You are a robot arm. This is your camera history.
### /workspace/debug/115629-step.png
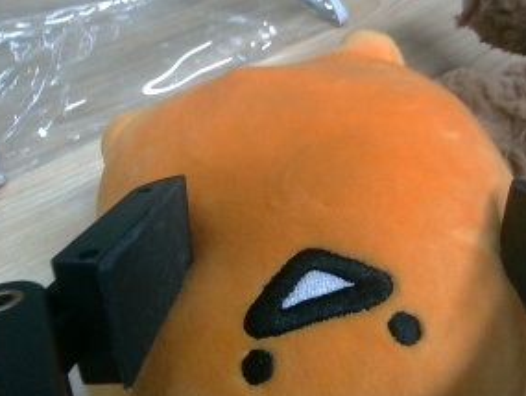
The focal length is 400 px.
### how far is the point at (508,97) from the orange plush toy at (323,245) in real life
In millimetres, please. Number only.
124

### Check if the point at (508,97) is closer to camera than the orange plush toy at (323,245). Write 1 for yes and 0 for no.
0

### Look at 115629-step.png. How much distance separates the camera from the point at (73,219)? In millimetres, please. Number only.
187

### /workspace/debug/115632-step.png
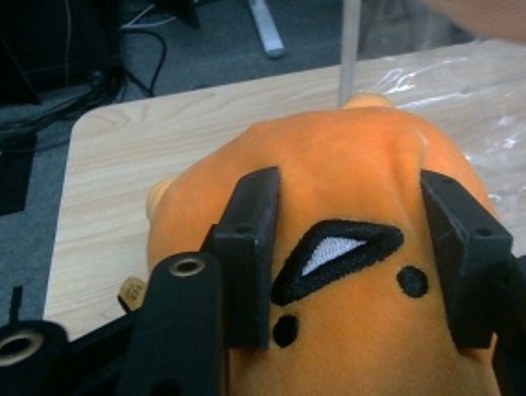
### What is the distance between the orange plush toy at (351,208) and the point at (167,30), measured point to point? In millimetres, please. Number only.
1754

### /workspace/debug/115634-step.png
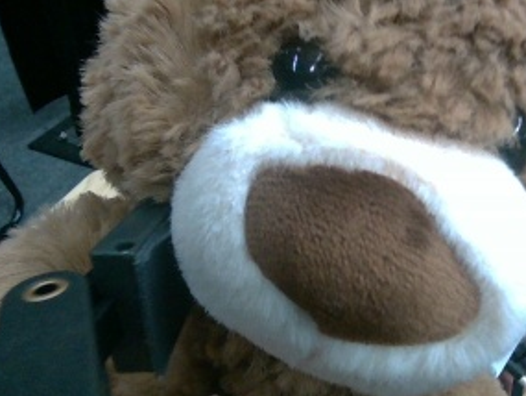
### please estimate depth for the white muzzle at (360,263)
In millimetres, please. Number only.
59

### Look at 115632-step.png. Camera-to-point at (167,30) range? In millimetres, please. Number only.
1662

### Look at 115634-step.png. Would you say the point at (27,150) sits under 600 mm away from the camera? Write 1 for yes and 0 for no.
0

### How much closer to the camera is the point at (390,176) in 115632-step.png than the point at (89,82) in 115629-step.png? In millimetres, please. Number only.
126

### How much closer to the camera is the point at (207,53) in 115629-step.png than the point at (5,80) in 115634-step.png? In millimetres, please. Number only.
1436

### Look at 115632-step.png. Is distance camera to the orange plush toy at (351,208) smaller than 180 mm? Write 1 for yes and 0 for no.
1

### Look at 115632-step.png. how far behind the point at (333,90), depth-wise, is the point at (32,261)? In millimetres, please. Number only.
708

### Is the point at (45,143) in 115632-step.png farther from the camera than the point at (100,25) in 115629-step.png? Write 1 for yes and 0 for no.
1

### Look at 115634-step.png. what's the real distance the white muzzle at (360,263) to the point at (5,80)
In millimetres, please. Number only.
1988

